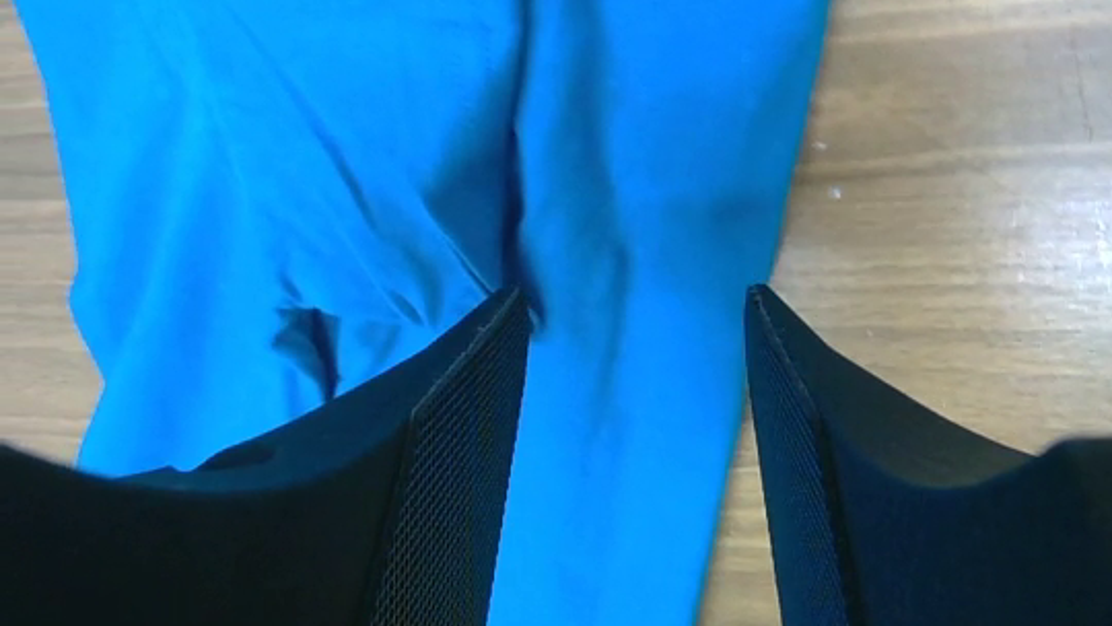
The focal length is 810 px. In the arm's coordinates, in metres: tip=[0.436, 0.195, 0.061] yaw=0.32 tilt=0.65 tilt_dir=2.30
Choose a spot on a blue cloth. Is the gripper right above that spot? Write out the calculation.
Blue cloth: pixel (423, 7)
Spot straight below the gripper: (687, 235)
Error right in the image ≈ -0.055 m
Error up in the image ≈ 0.052 m
Image right, in the arm's axes = (cos(yaw), sin(yaw)) = (cos(0.32), sin(0.32)) = (0.949, 0.315)
Image up, in the arm's axes = (-sin(yaw), cos(yaw)) = (-0.315, 0.949)
Move = error right × image right + error up × image up = -0.055 × (0.949, 0.315) + 0.052 × (-0.315, 0.949) = (-0.069, 0.032) m
Goal = tip + move = (0.436, 0.195) + (-0.069, 0.032) = (0.367, 0.227) m
Distance to move = √((-0.069)² + 0.032²) = 0.076 m
Lined up (within 0.02 m)? 0.076 ≥ 0.02, so no
